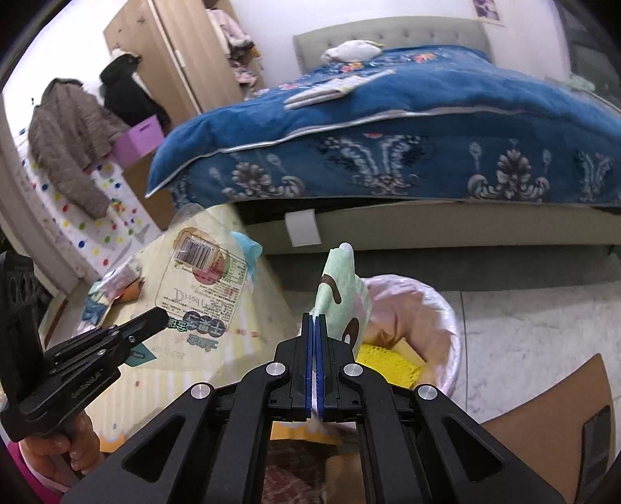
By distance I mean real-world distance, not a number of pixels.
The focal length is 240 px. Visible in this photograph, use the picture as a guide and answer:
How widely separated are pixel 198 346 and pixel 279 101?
505mm

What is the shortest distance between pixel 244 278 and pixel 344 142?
1.117 ft

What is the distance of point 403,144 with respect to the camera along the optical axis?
1.280 feet

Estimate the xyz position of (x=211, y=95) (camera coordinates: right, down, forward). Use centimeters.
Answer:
(-74.2, -122.3, 130.8)

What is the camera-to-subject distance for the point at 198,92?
3.894 ft

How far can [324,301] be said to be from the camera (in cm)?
13.7

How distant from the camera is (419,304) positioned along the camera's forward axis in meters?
0.392

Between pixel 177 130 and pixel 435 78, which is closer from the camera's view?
pixel 435 78

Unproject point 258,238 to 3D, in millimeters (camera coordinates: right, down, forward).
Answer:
(-165, -76, 703)

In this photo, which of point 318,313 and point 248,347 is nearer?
point 318,313

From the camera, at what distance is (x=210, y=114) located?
46.7cm

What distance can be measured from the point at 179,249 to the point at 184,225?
0.79 inches

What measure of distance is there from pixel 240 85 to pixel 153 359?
7.669 feet

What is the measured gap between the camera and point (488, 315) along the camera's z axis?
0.549 meters

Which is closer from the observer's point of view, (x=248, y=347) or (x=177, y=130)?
(x=248, y=347)

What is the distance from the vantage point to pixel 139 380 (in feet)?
0.740

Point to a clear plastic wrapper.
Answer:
(202,278)

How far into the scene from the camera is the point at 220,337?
20.9cm
